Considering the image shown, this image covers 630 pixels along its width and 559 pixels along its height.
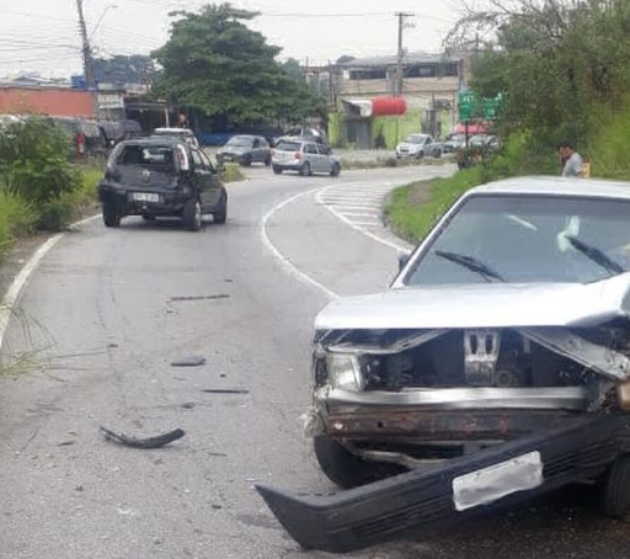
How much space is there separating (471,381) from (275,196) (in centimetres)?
3351

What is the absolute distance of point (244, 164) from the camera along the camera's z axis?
6299cm

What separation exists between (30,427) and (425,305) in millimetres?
3268

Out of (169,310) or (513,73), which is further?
(513,73)

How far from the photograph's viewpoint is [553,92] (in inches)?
1067

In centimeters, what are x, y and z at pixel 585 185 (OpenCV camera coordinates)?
(160, -56, 794)

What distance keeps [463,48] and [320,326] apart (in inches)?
928

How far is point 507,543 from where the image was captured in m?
6.12

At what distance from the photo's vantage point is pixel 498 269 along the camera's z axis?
24.3ft

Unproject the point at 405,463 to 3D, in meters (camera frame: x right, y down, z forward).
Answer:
(0.42, 0.85, 6.17)

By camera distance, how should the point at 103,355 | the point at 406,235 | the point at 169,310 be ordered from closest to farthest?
the point at 103,355, the point at 169,310, the point at 406,235

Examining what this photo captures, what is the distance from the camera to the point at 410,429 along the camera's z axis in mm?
5929

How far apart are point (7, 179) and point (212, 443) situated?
15.8 m

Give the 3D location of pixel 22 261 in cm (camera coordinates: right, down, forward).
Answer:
(-410, -25, 1894)

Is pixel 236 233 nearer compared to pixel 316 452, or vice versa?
pixel 316 452

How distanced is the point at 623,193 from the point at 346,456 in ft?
7.69

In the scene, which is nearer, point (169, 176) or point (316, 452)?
point (316, 452)

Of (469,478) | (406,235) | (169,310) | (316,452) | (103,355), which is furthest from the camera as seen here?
(406,235)

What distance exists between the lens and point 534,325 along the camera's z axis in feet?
19.1

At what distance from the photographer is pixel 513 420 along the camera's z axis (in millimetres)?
5851

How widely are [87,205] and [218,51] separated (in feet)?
152

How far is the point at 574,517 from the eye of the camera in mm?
6489

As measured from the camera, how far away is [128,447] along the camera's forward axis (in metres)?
7.99
